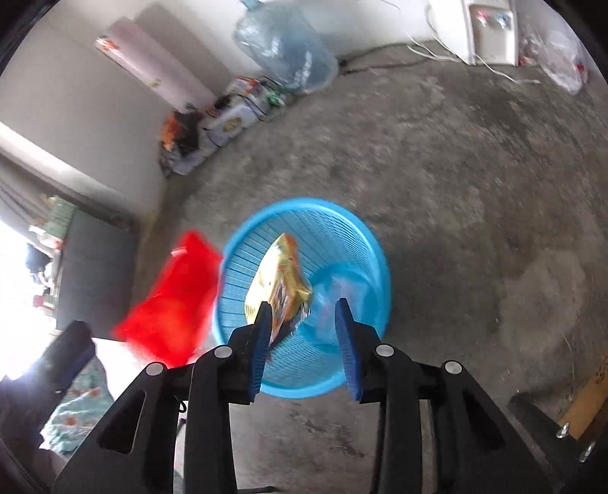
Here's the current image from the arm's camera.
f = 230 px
Work out how far the surface at <443, 319> is from the camera's viewpoint. [cm] Round it.
About 36 centimetres.
Work out how far the surface at <482, 281> is from the camera's viewpoint. [cm] Round it.
About 34 centimetres.
Work out how far the surface at <317, 305> is from the camera's viewpoint. [cm] Round it.
About 45 centimetres.
Work out how far the surface at <478, 261> is from the camera's viewpoint. [cm] Round it.
About 35 centimetres.
Work out how far the surface at <453, 197> is from the camera's viewpoint. [cm] Round it.
About 41 centimetres.
Work out how far the surface at <338, 427> is from the camera's viewpoint. [cm] Round it.
About 37 centimetres.
